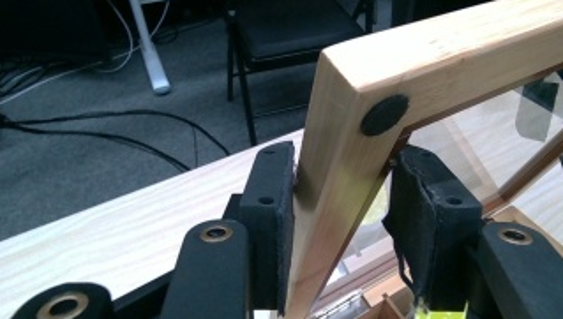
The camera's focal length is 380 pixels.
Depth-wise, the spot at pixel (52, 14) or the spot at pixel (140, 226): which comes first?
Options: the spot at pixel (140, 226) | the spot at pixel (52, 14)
the spot at pixel (140, 226)
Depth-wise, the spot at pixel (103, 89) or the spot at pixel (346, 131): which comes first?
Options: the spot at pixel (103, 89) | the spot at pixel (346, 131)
the spot at pixel (346, 131)
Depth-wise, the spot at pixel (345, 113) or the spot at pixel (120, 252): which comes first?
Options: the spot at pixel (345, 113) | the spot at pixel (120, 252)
the spot at pixel (345, 113)
